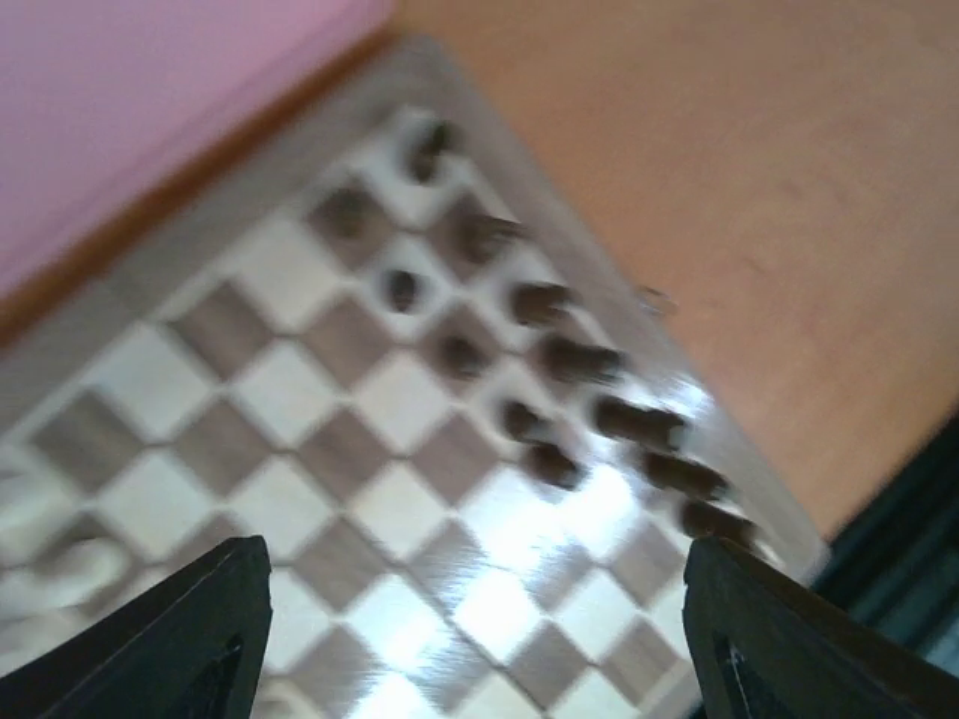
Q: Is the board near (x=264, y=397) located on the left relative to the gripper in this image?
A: yes
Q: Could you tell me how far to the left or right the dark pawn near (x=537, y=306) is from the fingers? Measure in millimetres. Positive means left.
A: -20
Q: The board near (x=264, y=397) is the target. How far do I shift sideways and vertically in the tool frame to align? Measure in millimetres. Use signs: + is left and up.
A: [76, -28]
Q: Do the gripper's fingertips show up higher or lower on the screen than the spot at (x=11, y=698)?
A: higher
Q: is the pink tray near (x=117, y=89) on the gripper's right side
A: no
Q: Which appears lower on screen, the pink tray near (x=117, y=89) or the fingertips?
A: the fingertips
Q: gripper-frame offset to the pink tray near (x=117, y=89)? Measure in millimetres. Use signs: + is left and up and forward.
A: [134, 73, 165]
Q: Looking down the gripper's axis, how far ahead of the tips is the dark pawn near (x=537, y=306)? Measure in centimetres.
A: 12.2
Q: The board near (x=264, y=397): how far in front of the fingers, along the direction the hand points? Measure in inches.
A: 4.4
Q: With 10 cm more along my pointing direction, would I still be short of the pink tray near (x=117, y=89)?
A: yes
